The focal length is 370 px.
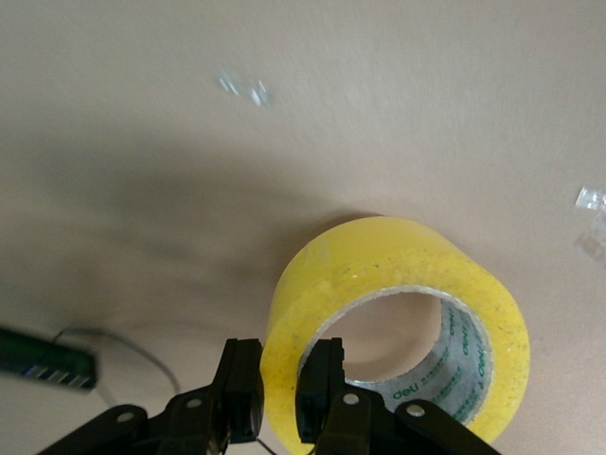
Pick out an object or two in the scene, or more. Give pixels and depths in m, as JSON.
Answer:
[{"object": "tape", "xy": [398, 314], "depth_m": 0.215}]

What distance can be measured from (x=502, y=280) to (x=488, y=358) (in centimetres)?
10.4

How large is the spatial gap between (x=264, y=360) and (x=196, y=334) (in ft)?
0.33

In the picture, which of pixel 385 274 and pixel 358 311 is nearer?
pixel 385 274

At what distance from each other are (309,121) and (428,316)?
0.429ft

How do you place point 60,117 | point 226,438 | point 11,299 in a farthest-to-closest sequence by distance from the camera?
point 11,299
point 60,117
point 226,438

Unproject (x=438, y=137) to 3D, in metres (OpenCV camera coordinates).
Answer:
(0.071, -0.050, 0.196)

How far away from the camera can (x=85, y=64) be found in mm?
172

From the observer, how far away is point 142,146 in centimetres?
18.4

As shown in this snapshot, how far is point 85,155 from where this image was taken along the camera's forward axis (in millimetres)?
183

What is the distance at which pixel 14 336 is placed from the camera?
19.8 centimetres

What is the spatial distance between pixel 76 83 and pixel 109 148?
32mm

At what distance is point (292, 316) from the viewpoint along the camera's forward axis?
0.12 m

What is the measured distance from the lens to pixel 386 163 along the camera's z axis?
0.648ft

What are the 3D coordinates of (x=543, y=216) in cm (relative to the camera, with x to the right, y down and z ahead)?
(14.0, -0.9, 21.4)

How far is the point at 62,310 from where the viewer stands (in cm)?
20.4

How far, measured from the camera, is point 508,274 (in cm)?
22.2

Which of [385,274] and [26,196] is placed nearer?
[385,274]
